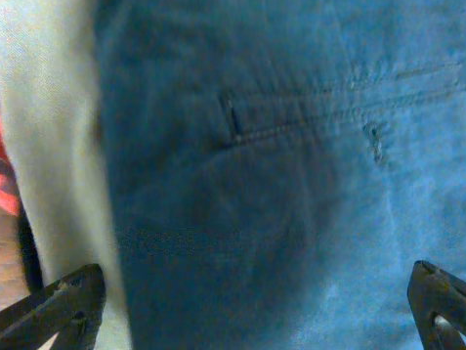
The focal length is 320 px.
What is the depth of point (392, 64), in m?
0.147
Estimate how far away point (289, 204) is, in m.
0.119
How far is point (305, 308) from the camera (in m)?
0.119
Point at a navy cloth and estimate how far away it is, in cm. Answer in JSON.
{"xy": [320, 153], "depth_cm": 12.9}
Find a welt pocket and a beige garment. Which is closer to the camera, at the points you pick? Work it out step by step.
Welt pocket: at (269, 114), depth ≈ 12.0 cm
Beige garment: at (43, 33), depth ≈ 9.4 cm
Depths: 9.4 < 12.0
Answer: beige garment
